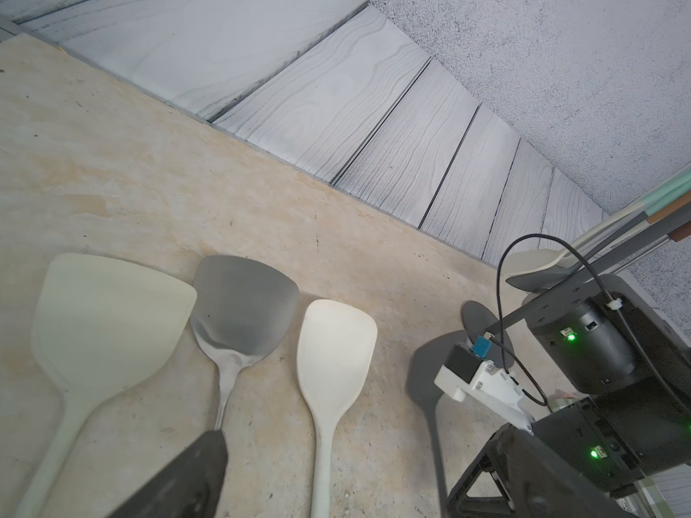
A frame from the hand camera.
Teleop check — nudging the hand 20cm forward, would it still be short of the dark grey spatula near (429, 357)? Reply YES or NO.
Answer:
YES
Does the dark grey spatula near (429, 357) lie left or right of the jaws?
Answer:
right
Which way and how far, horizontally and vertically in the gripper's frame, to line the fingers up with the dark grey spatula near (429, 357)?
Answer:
right: 10.8cm / down: 21.1cm
